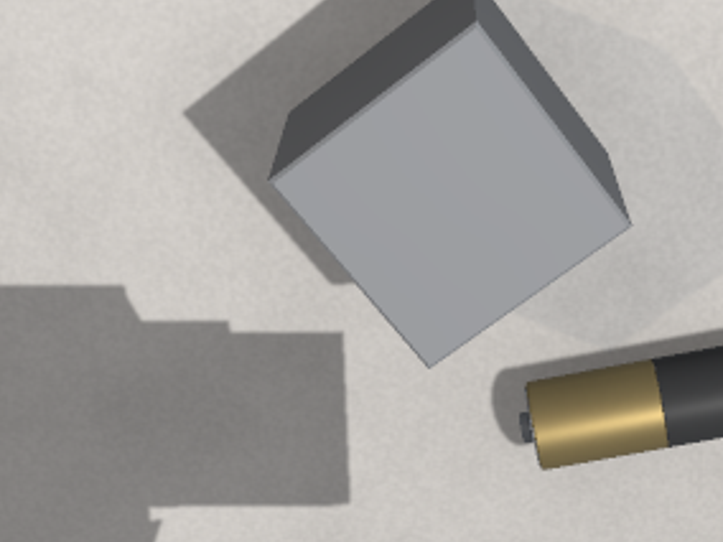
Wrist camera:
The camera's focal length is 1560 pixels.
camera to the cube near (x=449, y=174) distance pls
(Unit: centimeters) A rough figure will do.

15 centimeters

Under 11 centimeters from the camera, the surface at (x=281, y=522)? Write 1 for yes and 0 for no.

0

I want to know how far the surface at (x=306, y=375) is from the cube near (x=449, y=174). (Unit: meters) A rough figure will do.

0.04 meters

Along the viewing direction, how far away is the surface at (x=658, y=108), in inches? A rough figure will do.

7 inches

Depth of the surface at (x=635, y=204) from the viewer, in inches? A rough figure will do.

7 inches

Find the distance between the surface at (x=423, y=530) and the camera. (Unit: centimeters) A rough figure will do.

19 centimeters

